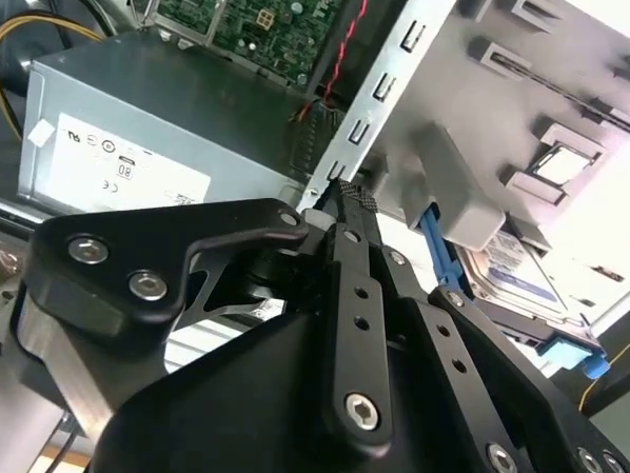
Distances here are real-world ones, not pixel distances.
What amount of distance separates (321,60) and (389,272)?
10.9 centimetres

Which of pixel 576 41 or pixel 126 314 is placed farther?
pixel 576 41

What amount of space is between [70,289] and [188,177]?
0.517 feet

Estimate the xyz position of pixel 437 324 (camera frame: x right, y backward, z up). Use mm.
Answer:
(28, -95, -20)

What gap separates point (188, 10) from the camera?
0.974 ft

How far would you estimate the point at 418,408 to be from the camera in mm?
79

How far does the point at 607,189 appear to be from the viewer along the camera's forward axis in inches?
14.95

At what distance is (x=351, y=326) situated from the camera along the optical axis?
81 mm

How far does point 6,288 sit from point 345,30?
46.5 cm

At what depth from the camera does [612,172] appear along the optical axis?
37.0 cm

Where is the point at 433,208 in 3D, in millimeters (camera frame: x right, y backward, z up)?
(99, -346, 24)

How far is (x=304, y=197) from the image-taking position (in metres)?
0.206

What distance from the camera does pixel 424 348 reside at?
0.287 ft

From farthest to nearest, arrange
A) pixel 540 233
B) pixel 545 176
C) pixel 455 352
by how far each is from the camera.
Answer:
1. pixel 540 233
2. pixel 545 176
3. pixel 455 352

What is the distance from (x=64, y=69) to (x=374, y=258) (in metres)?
0.175

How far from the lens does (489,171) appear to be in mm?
366

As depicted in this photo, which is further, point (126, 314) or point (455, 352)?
point (455, 352)

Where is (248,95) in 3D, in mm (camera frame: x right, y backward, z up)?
(-45, -281, 95)

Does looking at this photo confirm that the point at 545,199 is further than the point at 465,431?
Yes

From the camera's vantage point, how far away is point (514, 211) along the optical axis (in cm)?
38.6

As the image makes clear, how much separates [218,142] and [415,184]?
21.6 cm

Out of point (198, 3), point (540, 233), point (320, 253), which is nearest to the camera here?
point (320, 253)

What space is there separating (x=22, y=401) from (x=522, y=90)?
0.511m
